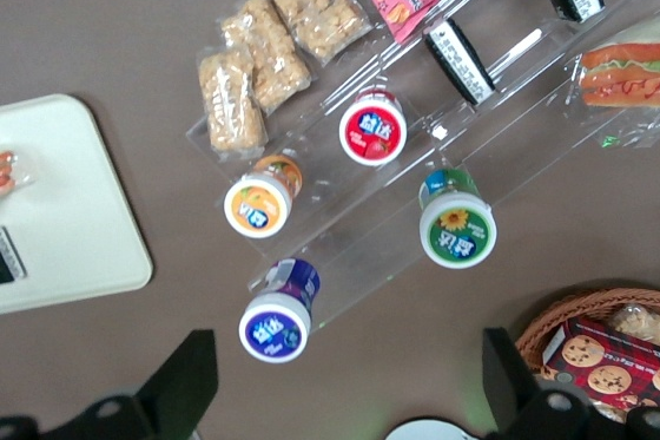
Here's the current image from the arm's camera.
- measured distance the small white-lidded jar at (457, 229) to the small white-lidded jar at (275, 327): 0.16 m
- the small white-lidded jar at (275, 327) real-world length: 0.09 m
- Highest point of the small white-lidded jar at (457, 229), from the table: 0.23 m
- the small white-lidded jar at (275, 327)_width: 0.05 m
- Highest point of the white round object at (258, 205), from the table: 0.17 m
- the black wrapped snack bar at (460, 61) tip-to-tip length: 0.08 m
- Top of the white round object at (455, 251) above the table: 0.23 m
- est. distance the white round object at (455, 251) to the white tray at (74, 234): 0.53 m
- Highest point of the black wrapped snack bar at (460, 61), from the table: 0.14 m
